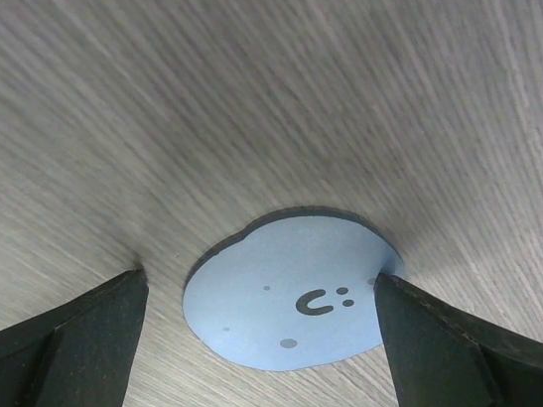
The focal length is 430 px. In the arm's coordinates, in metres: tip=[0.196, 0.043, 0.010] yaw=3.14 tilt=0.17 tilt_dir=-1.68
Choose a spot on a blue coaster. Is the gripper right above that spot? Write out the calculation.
Blue coaster: pixel (294, 303)
Where the gripper would land: (258, 280)
Error right in the image ~ 0.013 m
Error up in the image ~ -0.011 m
Image right, in the arm's axes = (cos(yaw), sin(yaw)) = (cos(3.14), sin(3.14)) = (-1.000, 0.002)
Image up, in the arm's axes = (-sin(yaw), cos(yaw)) = (-0.002, -1.000)
Move = error right * image right + error up * image up = 0.013 * (-1.000, 0.002) + (-0.011) * (-0.002, -1.000) = (-0.013, 0.011) m
Target = tip + move = (0.196, 0.043) + (-0.013, 0.011) = (0.183, 0.054) m
Length of the move = sqrt((-0.013)**2 + 0.011**2) = 0.017 m
Lined up (within 0.02 m)? 0.017 < 0.02, so yes
